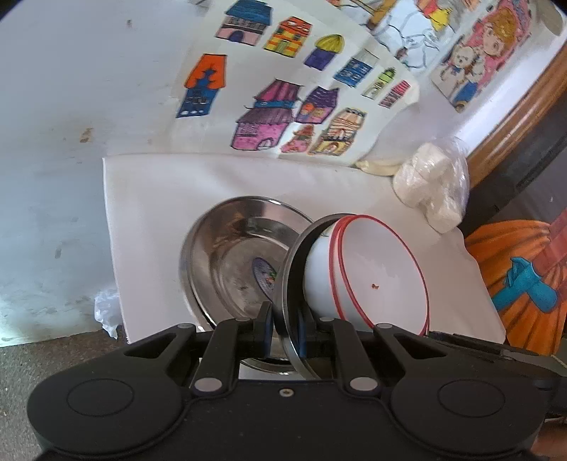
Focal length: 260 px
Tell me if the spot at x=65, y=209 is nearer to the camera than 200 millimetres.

no

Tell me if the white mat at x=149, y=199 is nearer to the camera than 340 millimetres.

yes

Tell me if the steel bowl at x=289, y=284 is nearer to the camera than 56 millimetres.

no

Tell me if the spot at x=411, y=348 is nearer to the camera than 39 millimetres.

no

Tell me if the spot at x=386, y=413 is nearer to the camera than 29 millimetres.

no

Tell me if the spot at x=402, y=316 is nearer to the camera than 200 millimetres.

yes

